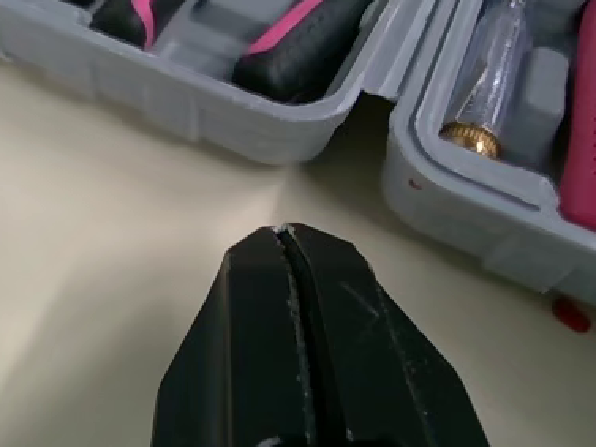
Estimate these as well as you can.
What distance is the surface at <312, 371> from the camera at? approximately 2.6in
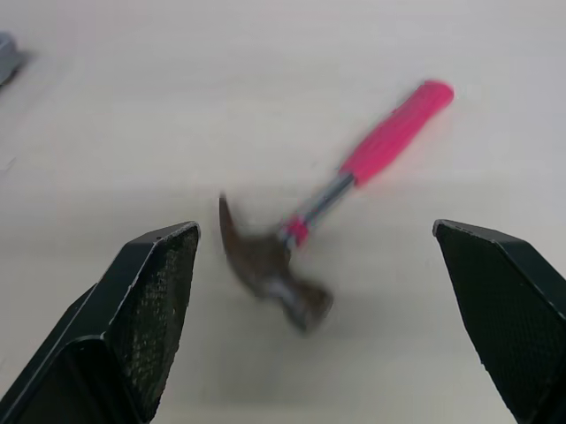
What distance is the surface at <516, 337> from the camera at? approximately 2.6in
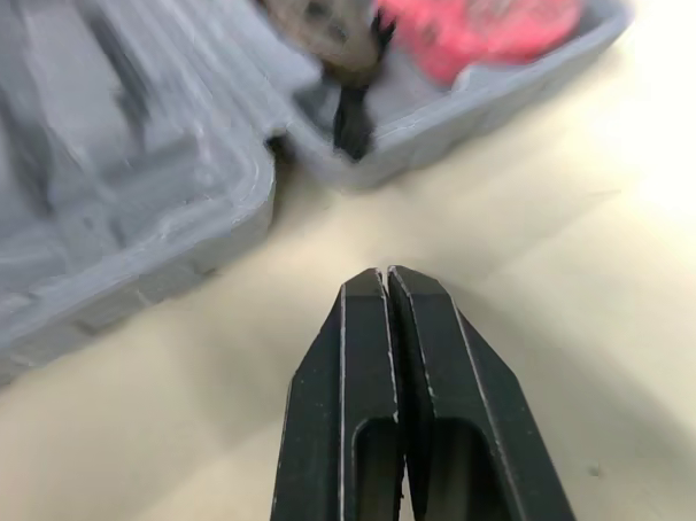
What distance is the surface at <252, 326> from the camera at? approximately 4.3in
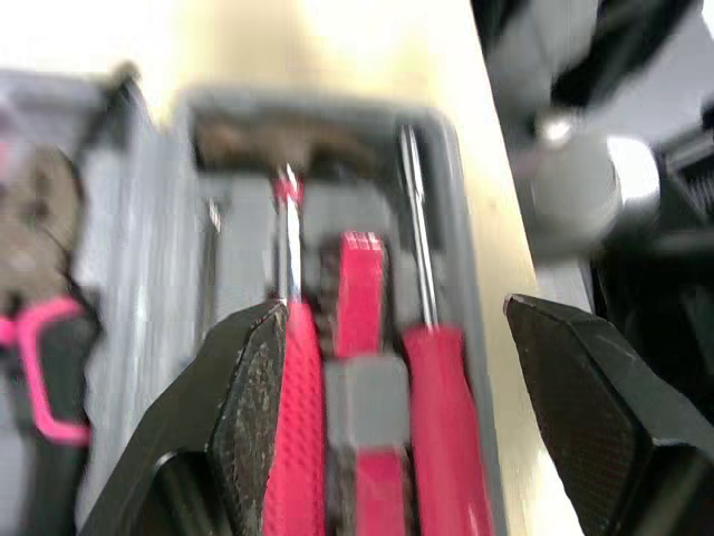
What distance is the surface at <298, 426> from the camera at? approximately 5.4in
